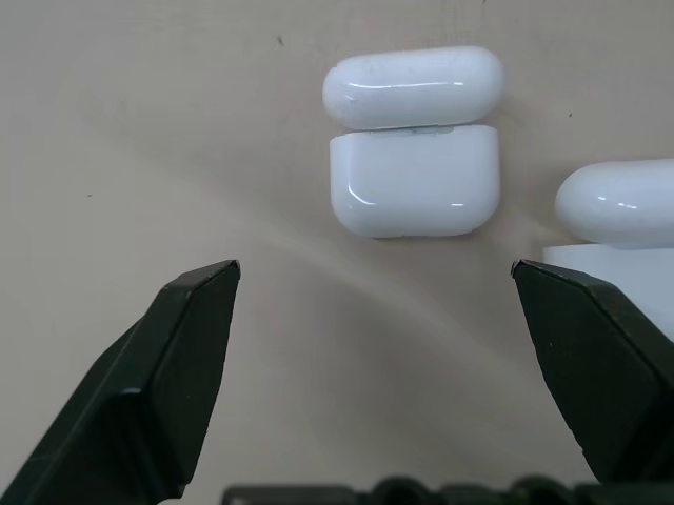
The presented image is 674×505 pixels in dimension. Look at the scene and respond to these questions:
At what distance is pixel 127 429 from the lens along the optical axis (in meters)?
0.060

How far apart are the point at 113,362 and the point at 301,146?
91 millimetres

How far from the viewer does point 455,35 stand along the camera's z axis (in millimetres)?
130

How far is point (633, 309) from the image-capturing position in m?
0.070

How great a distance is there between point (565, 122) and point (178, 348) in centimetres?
12.1

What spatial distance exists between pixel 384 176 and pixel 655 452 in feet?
0.262

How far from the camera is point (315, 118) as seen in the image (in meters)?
0.134

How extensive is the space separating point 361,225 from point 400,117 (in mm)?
31

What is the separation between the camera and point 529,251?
4.66 inches

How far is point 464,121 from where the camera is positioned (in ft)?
0.367

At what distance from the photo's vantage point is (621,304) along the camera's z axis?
0.233ft

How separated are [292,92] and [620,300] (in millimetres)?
110

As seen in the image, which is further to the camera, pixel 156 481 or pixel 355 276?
pixel 355 276

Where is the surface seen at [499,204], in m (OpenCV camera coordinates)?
(0.047, -0.014, 0.121)

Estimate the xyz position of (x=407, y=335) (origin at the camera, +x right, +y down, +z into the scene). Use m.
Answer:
(0.020, 0.024, 0.120)

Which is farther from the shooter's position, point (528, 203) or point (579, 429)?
point (528, 203)

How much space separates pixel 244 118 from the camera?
138 mm

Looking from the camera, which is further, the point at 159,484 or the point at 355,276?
the point at 355,276

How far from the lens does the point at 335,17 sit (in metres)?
0.137

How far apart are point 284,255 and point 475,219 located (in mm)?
57

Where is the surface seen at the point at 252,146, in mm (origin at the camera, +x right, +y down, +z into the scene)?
(-28, -35, 137)
